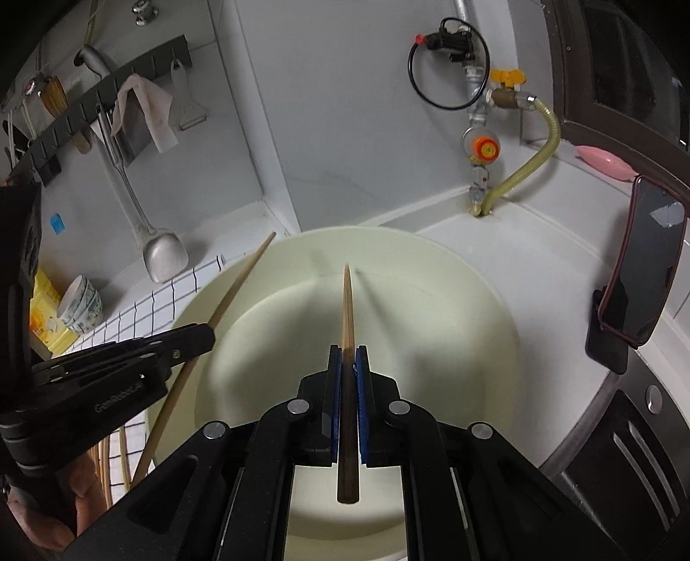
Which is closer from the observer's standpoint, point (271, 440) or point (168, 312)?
point (271, 440)

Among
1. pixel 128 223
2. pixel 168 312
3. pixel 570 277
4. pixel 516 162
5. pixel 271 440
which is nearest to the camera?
pixel 271 440

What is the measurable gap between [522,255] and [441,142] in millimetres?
197

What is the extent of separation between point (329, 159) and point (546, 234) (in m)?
0.321

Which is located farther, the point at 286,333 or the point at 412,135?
the point at 412,135

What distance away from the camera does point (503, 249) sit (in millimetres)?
326

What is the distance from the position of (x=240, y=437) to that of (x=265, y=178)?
1.378 ft

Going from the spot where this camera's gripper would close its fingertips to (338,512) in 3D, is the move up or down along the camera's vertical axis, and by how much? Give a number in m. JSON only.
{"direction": "down", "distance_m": 0.112}

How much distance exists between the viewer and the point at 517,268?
0.970ft

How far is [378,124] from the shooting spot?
26.9cm

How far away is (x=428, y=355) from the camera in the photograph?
0.215 meters

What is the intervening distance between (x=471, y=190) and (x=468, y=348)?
26.0cm

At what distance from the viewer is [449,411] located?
0.177 metres

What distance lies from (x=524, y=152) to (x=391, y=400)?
394 mm

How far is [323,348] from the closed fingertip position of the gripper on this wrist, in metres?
0.114

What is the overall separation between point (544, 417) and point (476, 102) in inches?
14.53

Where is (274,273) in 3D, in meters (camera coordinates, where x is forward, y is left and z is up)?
(0.290, 0.080, 0.023)

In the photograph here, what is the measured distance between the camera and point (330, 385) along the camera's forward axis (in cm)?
9.4

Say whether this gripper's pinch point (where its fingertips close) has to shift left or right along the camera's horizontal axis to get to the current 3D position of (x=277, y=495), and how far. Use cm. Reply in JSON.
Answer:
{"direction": "left", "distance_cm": 1.7}

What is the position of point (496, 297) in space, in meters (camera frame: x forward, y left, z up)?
(0.170, -0.108, -0.002)

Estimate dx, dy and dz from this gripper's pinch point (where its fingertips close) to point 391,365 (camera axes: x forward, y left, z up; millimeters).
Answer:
(87, -37, -23)

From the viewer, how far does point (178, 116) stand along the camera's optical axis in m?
0.298

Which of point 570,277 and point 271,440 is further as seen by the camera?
point 570,277

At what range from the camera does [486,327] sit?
0.604 ft

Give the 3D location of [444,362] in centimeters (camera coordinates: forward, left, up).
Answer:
(20.7, -8.2, -5.7)

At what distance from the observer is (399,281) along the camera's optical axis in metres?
0.274

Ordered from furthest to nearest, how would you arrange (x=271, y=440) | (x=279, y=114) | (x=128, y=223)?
(x=128, y=223)
(x=279, y=114)
(x=271, y=440)
